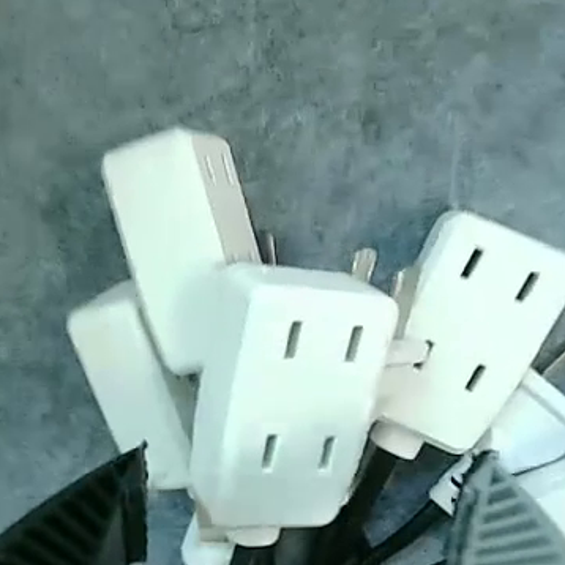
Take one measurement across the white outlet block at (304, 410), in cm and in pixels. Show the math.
Actual span ~ 3.3 cm
Edge pixels: (201, 386), (369, 426)
Apparent span = sqrt((369 - 201)**2 + (426 - 386)**2) = 173 px
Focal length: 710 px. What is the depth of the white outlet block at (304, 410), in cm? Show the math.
Distance = focal length * actual span / apparent span = 710 * 3.3 / 173 = 13.5 cm
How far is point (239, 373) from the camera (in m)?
0.130
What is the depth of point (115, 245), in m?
0.196
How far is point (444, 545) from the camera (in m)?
0.191
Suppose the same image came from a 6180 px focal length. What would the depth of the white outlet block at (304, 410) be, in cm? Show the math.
Distance = focal length * actual span / apparent span = 6180 * 3.3 / 173 = 117.9 cm
